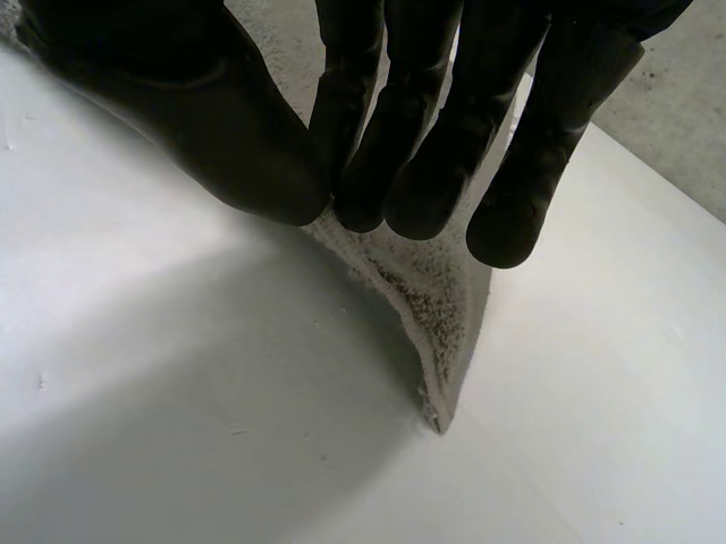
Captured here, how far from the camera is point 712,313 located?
12.16 inches

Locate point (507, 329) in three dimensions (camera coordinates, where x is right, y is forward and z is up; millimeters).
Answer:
(66, 198, -27)

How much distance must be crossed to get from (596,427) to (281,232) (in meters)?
0.15

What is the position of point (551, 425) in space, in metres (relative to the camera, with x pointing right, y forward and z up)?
(0.074, 0.171, -0.061)

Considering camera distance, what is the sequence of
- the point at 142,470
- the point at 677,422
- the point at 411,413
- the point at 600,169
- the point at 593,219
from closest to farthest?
the point at 142,470, the point at 411,413, the point at 677,422, the point at 593,219, the point at 600,169

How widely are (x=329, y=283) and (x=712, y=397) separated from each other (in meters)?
0.22

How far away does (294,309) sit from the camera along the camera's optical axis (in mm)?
152

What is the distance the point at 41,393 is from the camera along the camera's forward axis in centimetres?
10.5

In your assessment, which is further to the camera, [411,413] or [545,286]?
[545,286]

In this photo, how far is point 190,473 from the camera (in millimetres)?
107

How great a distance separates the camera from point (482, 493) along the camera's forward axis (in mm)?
138

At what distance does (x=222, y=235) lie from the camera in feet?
0.52

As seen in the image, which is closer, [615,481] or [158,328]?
[158,328]

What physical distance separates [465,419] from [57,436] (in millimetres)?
119

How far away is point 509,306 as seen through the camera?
0.21 meters

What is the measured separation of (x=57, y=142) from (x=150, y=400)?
0.10m

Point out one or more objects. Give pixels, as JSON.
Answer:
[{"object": "towel", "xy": [448, 307]}]

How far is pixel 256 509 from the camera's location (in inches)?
4.26
